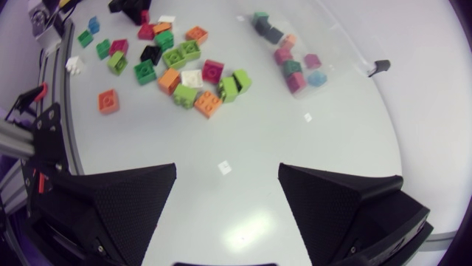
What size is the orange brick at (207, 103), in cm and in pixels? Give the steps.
True size ≈ 3.4 cm
Endpoints: (201, 111), (215, 95)
Size in pixels = √((215 - 201)² + (111 - 95)²) = 21 px
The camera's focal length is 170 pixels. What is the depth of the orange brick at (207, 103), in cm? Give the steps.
Depth = focal length × true size / size in pixels = 170 × 3.4 / 21 = 27.5 cm
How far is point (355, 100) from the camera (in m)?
0.382
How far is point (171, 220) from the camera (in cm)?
21.1
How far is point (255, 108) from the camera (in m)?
0.292
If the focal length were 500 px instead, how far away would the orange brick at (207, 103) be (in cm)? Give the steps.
Depth = focal length × true size / size in pixels = 500 × 3.4 / 21 = 81.0 cm
